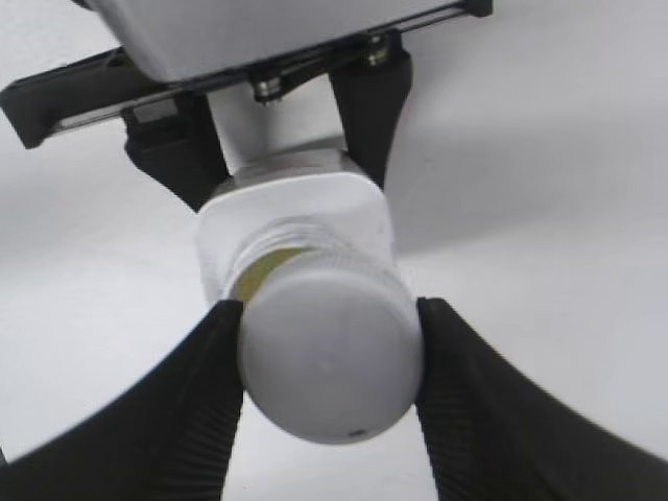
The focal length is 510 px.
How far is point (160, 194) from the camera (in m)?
0.24
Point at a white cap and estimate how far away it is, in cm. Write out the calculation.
Position in the image: (330, 347)
Opposite edges: (330, 251), (330, 443)
Size in the image = 443 - 251 = 192 px
Physical size ≈ 4.1 cm
Distance from the camera = focal length × physical size / size in the image = 510 × 4.1 / 192 = 10.9 cm
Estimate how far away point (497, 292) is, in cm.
25.3
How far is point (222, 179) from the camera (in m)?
0.19
